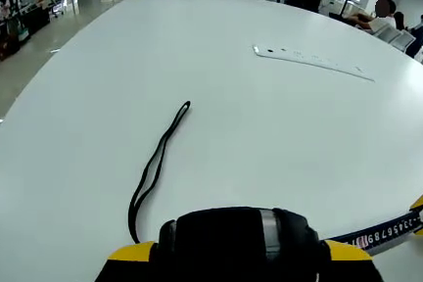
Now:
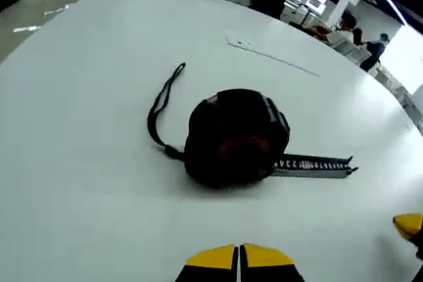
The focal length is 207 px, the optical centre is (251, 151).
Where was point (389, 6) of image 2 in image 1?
out of view
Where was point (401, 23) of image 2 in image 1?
out of view
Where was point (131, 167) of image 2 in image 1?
out of view
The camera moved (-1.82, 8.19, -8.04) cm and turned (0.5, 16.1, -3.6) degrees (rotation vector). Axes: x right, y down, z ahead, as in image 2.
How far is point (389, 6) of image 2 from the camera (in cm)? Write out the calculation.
Match in image 1: out of view, so can't triangulate
Depth by eye ≈ 345.8 cm
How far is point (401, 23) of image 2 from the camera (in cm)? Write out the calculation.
Match in image 1: out of view, so can't triangulate
Depth by eye ≈ 366.5 cm
